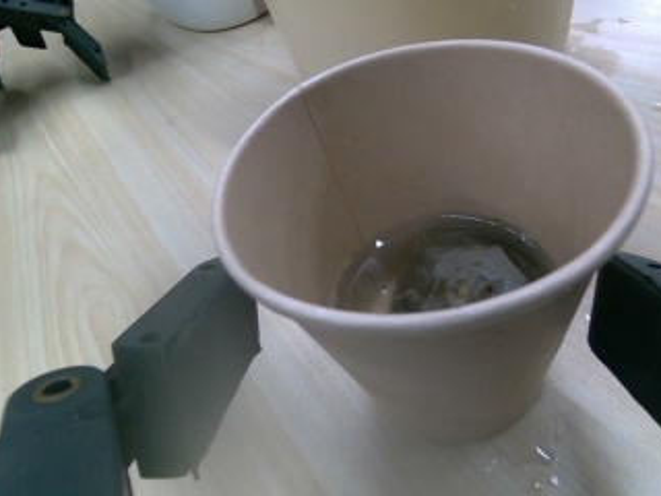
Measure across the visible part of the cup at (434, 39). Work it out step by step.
Real size ≈ 12.9 cm
Edges: (286, 39), (567, 39)
Size in pixels = 567 − 286 = 281 px
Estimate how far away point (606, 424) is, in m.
0.118
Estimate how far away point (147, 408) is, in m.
0.064
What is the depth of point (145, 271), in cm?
19.3
